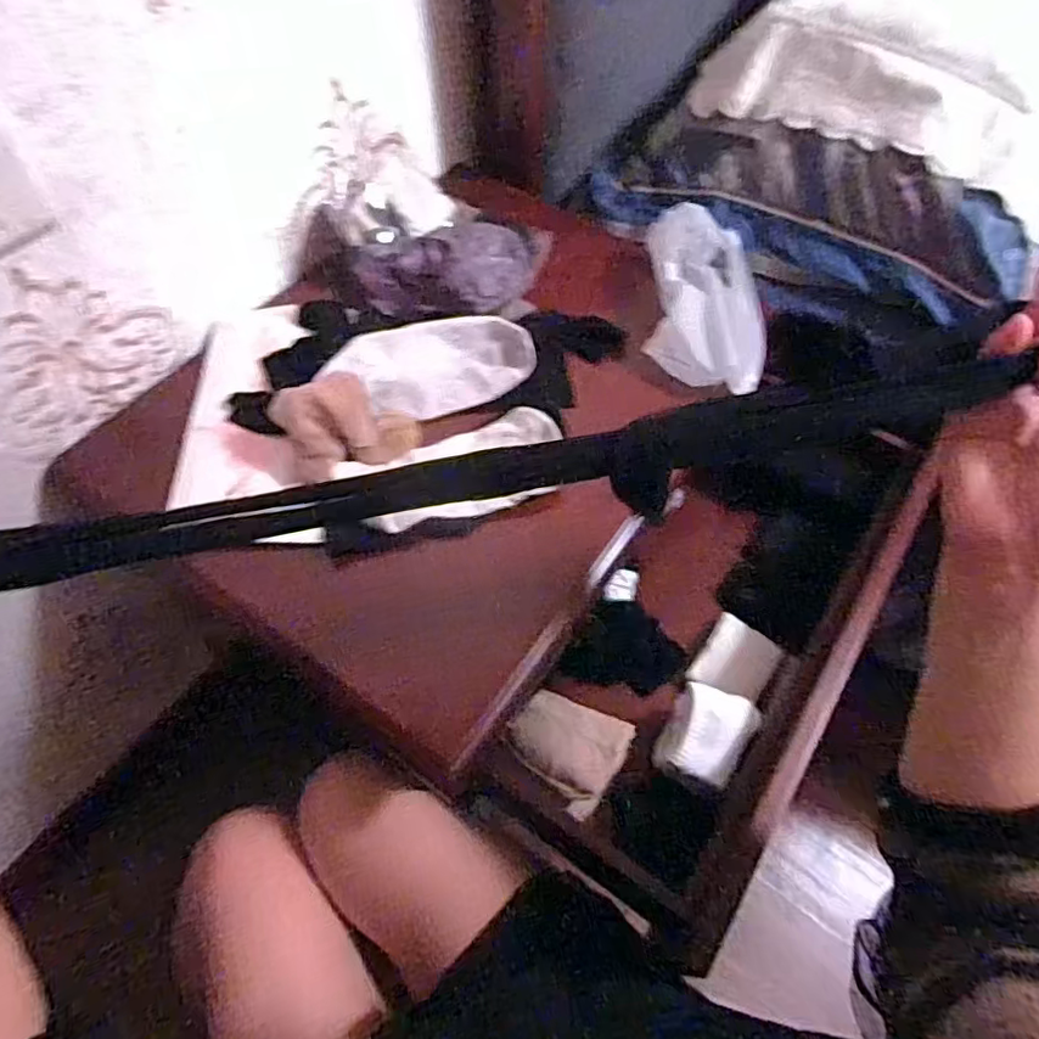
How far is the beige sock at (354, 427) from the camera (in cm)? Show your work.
Edges: (295, 465), (419, 425)
Real size ≈ 10.9 cm
Size in pixels = sqrt((419 - 295)^2 + (465 - 425)^2) = 130 px
Focal length ≈ 700 px
Depth = focal length * real size / size in pixels = 700 * 10.9 / 130 = 58.7 cm
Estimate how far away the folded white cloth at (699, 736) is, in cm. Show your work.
Edges: (720, 689), (678, 778)
Real size ≈ 8.2 cm
Size in pixels = sqrt((720 - 678)^2 + (778 - 689)^2) = 98 px
Depth = focal length * real size / size in pixels = 700 * 8.2 / 98 = 58.6 cm
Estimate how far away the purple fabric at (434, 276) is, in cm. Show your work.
Edges: (326, 277), (542, 260)
Real size ≈ 21.0 cm
Size in pixels = sqrt((542 - 326)^2 + (277 - 260)^2) = 217 px
Depth = focal length * real size / size in pixels = 700 * 21.0 / 217 = 67.7 cm
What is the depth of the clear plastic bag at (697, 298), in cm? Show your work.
Edges: (699, 205), (693, 388)
Real size ≈ 18.1 cm
Size in pixels = sqrt((699 - 693)^2 + (388 - 205)^2) = 183 px
Depth = focal length * real size / size in pixels = 700 * 18.1 / 183 = 69.2 cm
